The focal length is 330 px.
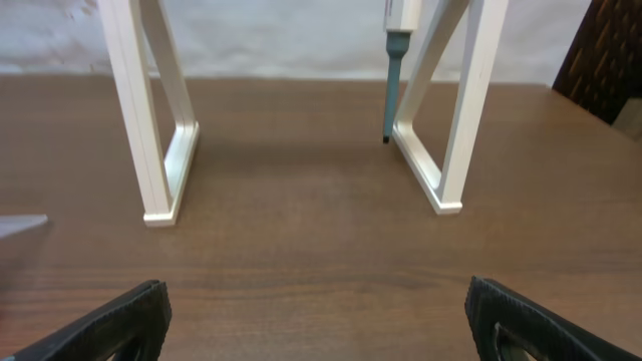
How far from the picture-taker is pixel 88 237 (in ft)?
0.967

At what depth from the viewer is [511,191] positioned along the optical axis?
38.6cm

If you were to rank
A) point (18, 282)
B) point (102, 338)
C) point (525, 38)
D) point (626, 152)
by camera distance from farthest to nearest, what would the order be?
point (525, 38) → point (626, 152) → point (18, 282) → point (102, 338)

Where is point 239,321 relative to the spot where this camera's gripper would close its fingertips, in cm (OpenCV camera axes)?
(-6.1, 7.4, 14.8)

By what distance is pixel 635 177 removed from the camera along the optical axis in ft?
1.395

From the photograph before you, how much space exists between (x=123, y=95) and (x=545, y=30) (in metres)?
0.700

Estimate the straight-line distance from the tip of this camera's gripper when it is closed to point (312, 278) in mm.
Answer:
187

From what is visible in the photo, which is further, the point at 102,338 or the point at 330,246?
the point at 330,246

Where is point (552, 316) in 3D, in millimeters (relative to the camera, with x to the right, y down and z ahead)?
(50, 29, 70)

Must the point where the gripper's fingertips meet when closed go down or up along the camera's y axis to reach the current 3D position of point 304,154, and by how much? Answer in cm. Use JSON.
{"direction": "up", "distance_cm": 6.6}

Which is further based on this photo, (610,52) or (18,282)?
(610,52)

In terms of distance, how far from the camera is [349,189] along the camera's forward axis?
370 mm

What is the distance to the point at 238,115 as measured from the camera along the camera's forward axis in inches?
18.56

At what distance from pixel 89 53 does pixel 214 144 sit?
296 mm

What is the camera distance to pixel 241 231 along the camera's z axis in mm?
313

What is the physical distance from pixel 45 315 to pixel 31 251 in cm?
7.1

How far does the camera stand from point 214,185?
35.9 cm

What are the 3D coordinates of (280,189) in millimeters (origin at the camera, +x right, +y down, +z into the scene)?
(-43, 6, 362)

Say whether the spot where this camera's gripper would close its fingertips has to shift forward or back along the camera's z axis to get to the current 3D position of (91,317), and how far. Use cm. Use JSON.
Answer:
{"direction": "back", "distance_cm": 2.8}

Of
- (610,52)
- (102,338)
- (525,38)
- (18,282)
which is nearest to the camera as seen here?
(102,338)

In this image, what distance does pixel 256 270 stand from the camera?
0.282 m

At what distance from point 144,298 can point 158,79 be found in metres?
0.538

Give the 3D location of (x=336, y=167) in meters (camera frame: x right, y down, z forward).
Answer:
(0.021, -0.018, 0.397)

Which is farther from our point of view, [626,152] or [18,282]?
[626,152]

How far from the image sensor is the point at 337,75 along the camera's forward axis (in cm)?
58.8

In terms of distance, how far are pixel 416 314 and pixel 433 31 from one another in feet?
0.915

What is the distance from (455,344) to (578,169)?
33.1 cm
